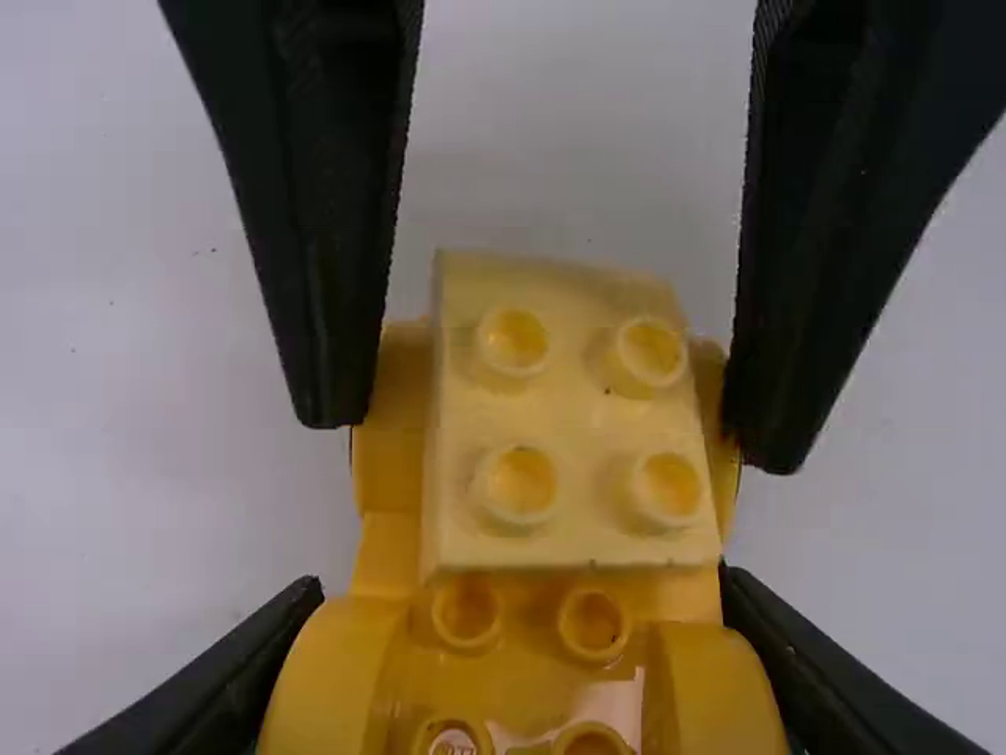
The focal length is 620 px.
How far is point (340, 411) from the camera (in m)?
0.083
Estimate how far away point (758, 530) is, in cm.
11.1
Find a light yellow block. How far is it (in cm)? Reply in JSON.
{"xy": [568, 447], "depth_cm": 7.3}
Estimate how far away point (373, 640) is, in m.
0.074
